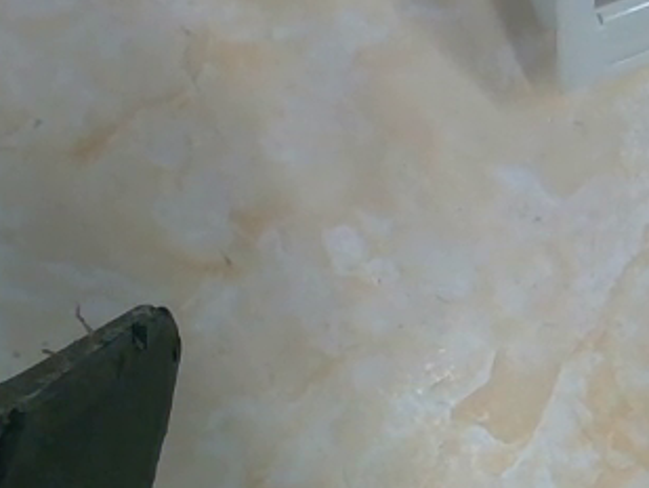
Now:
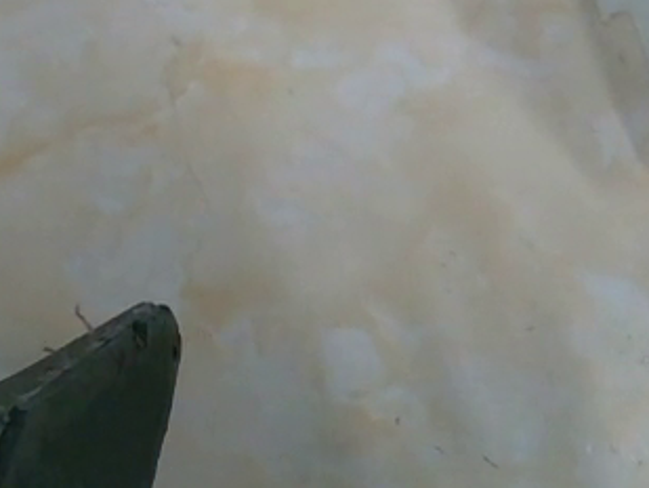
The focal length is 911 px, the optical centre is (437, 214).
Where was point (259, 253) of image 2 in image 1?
[274, 182]
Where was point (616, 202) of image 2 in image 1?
[513, 111]
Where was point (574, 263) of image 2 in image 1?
[486, 159]
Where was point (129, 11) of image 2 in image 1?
[148, 12]
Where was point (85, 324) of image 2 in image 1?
[171, 247]
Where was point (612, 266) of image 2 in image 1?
[512, 157]
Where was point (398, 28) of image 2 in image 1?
out of view
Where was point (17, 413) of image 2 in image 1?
on the gripper
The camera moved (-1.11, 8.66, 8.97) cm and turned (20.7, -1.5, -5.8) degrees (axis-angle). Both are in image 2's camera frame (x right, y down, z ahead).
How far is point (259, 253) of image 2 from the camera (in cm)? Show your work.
In image 1: (274, 182)
Lens distortion: small
Without the rotation = (274, 182) rotated by (-20.7, 1.5, 5.8) degrees = (278, 504)
Shift in y = 504 - 253 = 251 px
Pixels from centre = 504 - 214 = 290 px
Depth = (focal length · move down - pixels from centre · move ahead) / shift = (911 · 8.66 - 290 · 8.97) / 251 = (7889.26 - 2601.3) / 251 = 5287.96 / 251 = 21.1 cm
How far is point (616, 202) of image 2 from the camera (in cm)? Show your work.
In image 1: (513, 111)
Lens distortion: small
Without the rotation = (513, 111) rotated by (-20.7, 1.5, 5.8) degrees = (533, 455)
Shift in y = 455 - 202 = 253 px
Pixels from centre = 455 - 214 = 241 px
Depth = (focal length · move down - pixels from centre · move ahead) / shift = (911 · 8.66 - 241 · 8.97) / 253 = (7889.26 - 2161.77) / 253 = 5727.49 / 253 = 22.6 cm
